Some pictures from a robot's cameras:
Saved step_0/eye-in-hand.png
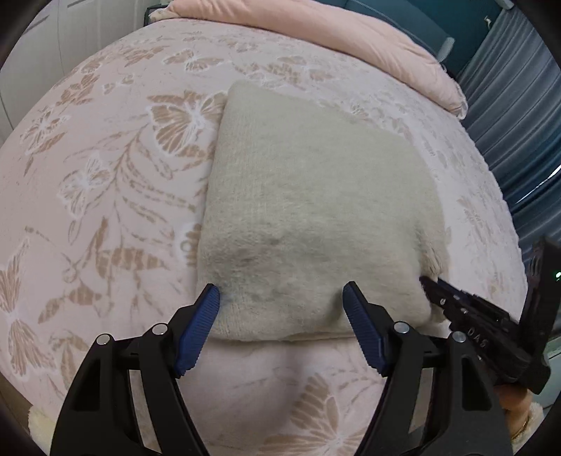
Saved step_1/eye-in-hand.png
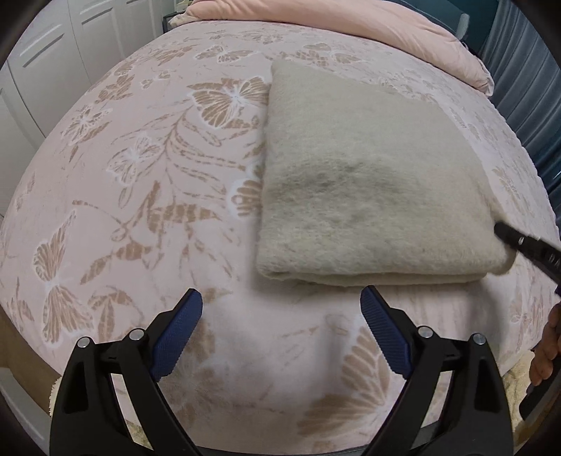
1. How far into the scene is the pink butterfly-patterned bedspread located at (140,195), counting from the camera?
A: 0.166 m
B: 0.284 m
A
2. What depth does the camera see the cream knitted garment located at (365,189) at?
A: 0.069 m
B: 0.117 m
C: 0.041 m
B
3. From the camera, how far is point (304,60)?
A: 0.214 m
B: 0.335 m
B
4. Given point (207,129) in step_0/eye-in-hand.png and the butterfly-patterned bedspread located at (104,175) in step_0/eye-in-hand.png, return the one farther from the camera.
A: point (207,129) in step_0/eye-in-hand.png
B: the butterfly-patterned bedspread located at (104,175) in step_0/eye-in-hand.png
A
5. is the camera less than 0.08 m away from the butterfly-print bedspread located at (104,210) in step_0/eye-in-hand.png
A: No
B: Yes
A
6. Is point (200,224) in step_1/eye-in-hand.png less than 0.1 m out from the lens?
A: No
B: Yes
A
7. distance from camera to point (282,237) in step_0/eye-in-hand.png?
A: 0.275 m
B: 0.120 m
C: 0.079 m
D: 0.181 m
B
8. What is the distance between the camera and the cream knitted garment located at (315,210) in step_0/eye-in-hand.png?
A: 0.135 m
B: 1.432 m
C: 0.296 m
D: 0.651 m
A
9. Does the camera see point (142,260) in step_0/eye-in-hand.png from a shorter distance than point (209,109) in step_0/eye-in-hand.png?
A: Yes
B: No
A
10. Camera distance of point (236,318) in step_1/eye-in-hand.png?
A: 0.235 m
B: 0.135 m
B
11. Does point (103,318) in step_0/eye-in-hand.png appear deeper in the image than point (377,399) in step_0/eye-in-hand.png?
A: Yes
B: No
B
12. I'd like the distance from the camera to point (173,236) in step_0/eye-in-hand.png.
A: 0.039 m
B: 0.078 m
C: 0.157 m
C
